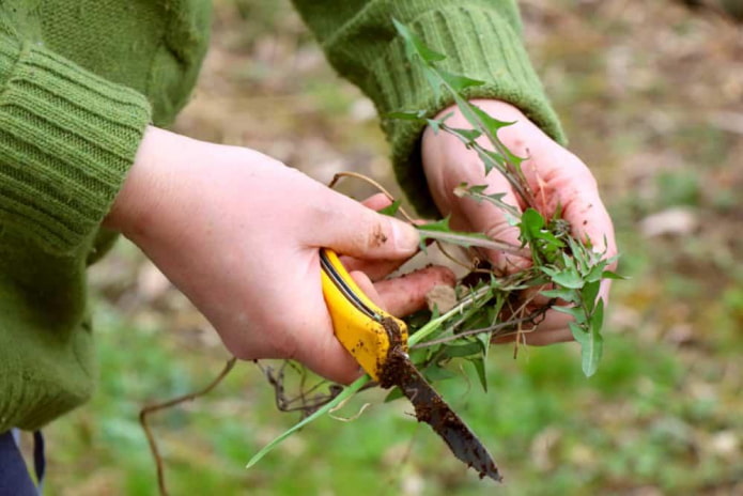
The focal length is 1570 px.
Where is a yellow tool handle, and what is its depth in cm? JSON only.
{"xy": [358, 318], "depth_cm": 71.2}
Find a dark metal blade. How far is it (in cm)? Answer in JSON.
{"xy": [439, 416], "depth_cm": 72.3}
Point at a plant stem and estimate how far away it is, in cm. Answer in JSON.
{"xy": [311, 418], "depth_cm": 73.0}
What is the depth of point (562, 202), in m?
0.809
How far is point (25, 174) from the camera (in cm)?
68.1
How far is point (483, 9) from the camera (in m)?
0.887
